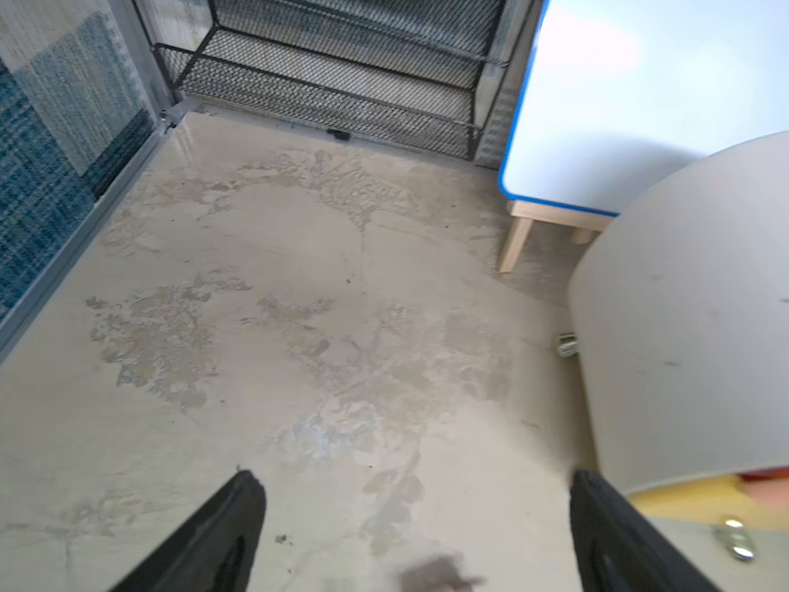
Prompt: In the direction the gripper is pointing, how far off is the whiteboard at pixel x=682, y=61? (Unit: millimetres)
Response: 305

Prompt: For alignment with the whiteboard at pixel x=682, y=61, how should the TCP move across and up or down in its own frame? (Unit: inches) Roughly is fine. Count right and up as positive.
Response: (9, 4)

